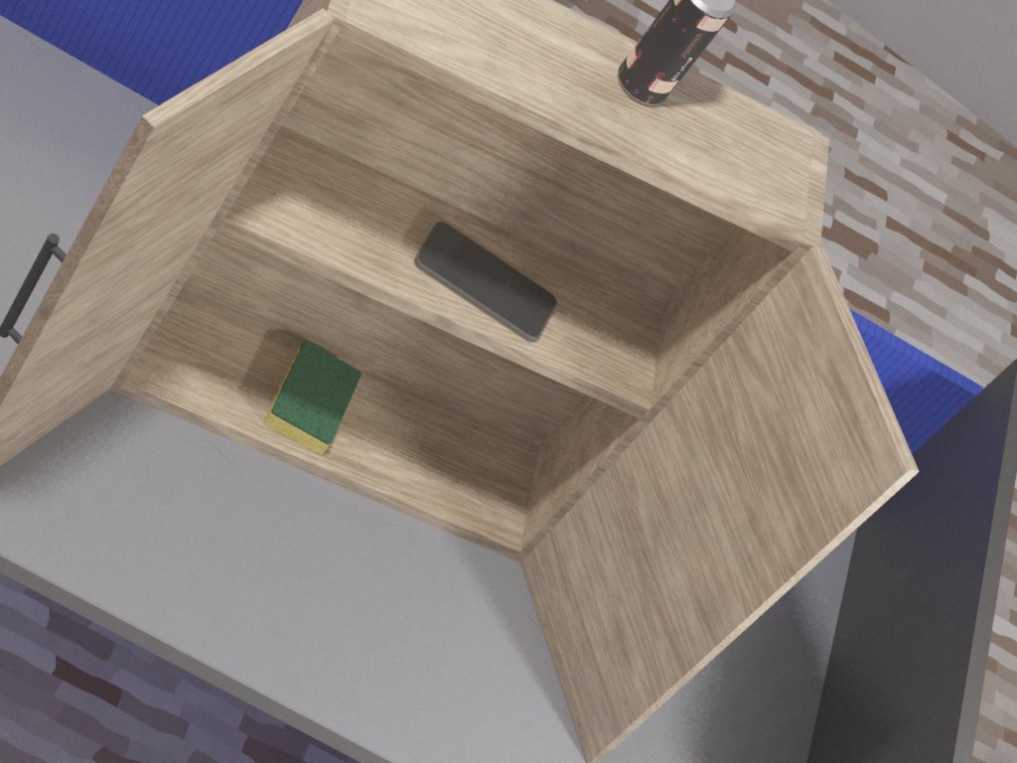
The point at [192, 236] — depth?
About 7.6 ft from the camera.
Is the distance from the camera to the sponge located at [313, 397] smaller than the distance from the camera to the can located at [671, 47]? Yes or no?
no
Say whether the point at [511, 368] is located less than 3.8 ft from the camera that shot this. Yes or no?
no
Depth to the phone located at [486, 281], please.
I'd say 8.0 ft.
Given the point at [864, 732] and the point at [888, 267], return the one closer to the camera.
Pretty sure it's the point at [864, 732].
If I drew a straight line from the phone located at [486, 281] to the sponge located at [313, 397], how long would it be?
Close to 0.9 ft.
The point at [326, 213] and the point at [85, 664]: which is further from the camera?
The point at [85, 664] lies farther out.
